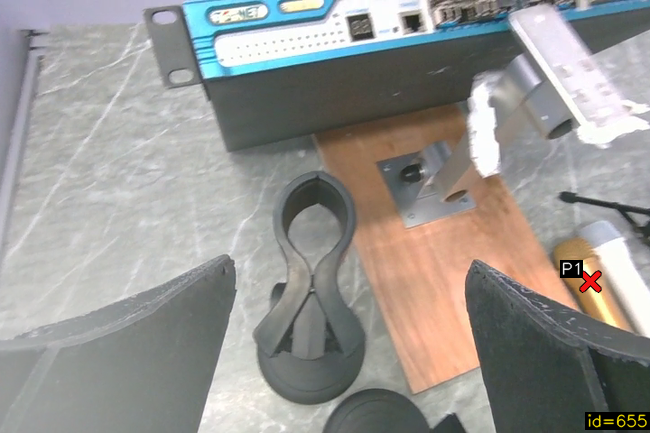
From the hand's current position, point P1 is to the right.
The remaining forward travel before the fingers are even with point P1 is 14.5 centimetres.
